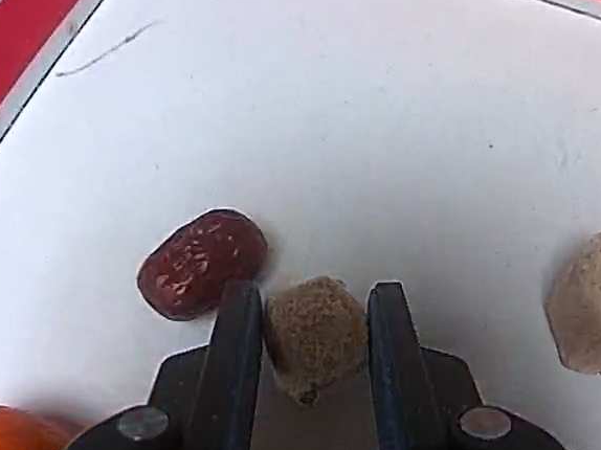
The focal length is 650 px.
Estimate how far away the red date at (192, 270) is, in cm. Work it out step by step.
Physical size ≈ 2.8 cm
Endpoints: (148, 303), (255, 225)
Size in the image = √((255 - 148)² + (303 - 225)²) = 132 px
Depth = focal length · physical size / size in the image = 650 · 2.8 / 132 = 13.8 cm
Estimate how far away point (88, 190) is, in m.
0.154
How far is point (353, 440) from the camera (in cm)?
11.9
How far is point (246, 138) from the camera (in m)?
0.162
